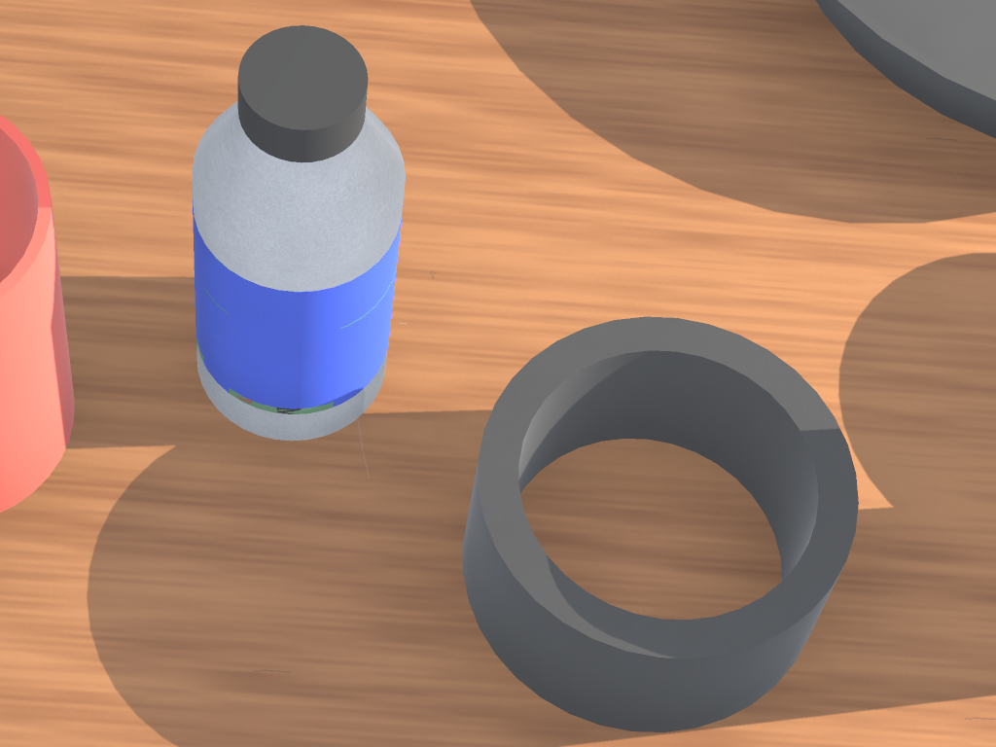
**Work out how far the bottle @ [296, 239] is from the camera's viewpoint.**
58.8 cm

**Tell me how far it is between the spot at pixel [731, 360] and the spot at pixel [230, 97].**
18.1 cm

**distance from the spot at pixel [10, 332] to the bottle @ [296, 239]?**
7.1 cm

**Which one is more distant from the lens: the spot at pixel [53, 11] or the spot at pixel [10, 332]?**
The spot at pixel [53, 11]

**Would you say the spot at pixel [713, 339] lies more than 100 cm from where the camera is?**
No

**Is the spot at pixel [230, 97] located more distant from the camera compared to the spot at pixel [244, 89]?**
Yes

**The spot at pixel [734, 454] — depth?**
66.8 cm

